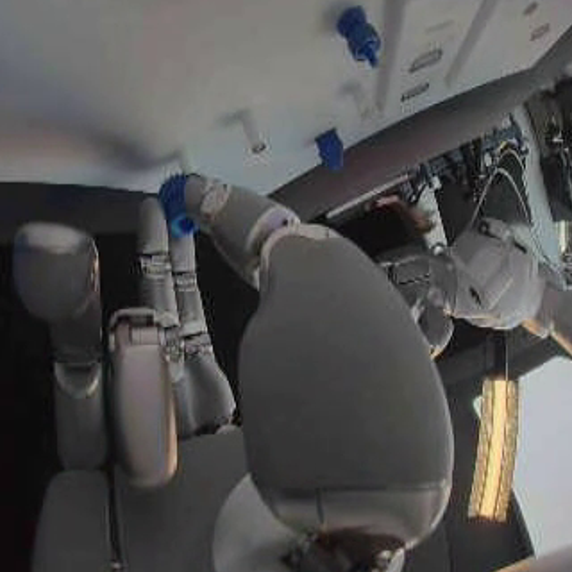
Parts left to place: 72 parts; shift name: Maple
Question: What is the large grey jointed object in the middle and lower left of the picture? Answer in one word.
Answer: Hand

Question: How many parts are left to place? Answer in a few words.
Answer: 72 parts

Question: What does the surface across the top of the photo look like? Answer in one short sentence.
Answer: It is a smooth, pale panel with some pegs and slots.

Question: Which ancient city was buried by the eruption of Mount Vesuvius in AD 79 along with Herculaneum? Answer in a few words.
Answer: Pompeii

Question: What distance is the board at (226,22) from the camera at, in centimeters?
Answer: 6.4 cm.

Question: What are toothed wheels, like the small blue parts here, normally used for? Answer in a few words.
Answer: Passing on turning motion

